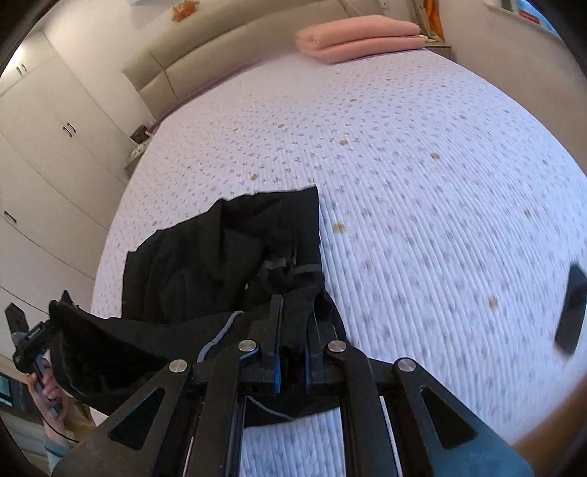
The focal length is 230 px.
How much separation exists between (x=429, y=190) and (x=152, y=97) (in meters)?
1.828

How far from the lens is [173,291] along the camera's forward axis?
0.313m

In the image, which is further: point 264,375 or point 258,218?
point 258,218

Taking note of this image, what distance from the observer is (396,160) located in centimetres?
39.0

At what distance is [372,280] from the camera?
0.298 meters

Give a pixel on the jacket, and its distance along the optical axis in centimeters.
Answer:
[220,257], 32.2 centimeters

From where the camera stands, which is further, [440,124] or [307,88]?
[307,88]

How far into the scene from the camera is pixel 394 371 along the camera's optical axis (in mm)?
59

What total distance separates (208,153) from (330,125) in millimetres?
383

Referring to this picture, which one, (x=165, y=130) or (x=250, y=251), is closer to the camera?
(x=250, y=251)

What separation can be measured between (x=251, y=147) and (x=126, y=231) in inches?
19.52

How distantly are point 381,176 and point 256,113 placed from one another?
0.534 m

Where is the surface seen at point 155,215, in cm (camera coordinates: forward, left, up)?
(57.6, 40.8, 8.7)

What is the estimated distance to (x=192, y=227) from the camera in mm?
349

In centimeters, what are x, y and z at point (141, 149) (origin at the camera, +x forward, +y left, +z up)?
(147.7, 128.3, 80.1)

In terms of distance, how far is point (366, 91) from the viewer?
22.30 inches

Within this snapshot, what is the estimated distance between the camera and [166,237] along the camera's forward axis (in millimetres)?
356

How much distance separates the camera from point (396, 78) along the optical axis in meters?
0.578

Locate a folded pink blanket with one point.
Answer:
(360, 37)

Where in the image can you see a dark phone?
[571,312]
